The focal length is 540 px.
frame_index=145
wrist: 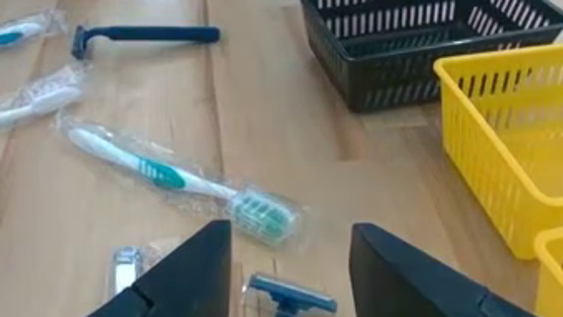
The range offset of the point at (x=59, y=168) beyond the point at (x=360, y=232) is 219 mm.
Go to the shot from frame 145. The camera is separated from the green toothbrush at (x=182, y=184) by 304 mm.
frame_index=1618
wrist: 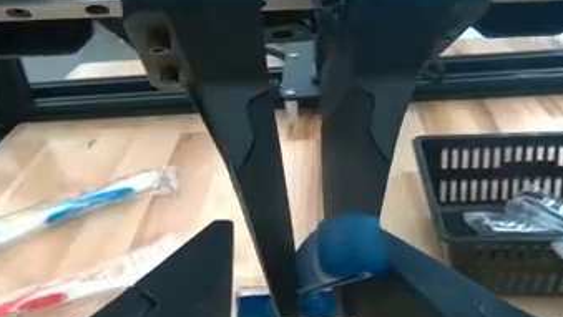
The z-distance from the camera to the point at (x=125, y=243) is 383 mm.
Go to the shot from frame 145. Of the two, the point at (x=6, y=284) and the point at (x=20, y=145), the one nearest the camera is the point at (x=6, y=284).
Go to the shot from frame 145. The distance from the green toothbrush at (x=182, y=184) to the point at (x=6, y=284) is 103 mm.
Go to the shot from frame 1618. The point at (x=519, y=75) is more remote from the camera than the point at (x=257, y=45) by 420 mm.
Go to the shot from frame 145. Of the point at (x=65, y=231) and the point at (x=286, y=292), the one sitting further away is the point at (x=65, y=231).
